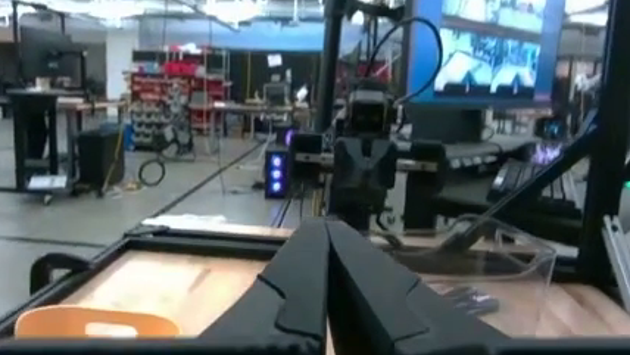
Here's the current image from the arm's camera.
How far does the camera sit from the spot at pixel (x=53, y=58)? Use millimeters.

Roughly 3895 millimeters

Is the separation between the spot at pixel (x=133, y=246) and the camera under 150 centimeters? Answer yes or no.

Yes

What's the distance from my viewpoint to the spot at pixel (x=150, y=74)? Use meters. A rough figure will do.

Roughly 4.68 meters

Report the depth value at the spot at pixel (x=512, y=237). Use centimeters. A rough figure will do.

Roughly 66 centimeters

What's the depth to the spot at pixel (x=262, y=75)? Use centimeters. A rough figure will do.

Roughly 496 centimeters

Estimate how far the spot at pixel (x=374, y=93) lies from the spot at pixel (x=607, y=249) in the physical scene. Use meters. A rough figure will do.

Roughly 0.44 meters

